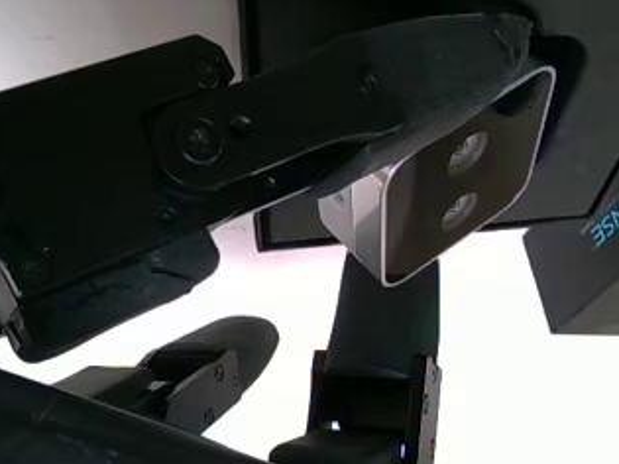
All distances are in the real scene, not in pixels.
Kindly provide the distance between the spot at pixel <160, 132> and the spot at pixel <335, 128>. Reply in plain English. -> The spot at pixel <160, 132> and the spot at pixel <335, 128> sit about 22 mm from each other.
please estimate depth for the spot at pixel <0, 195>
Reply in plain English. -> From the viewpoint of this photo, the spot at pixel <0, 195> is 77 mm away.
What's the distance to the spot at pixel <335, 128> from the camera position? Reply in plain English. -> The image puts the spot at pixel <335, 128> at a depth of 95 mm.
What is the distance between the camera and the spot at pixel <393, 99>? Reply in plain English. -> The spot at pixel <393, 99> sits 100 mm from the camera.
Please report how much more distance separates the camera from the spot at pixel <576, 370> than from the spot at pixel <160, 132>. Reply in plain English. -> The difference in camera distance, the spot at pixel <576, 370> minus the spot at pixel <160, 132>, is 331 mm.
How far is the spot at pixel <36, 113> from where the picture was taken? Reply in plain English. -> From the lens, the spot at pixel <36, 113> is about 80 mm away.
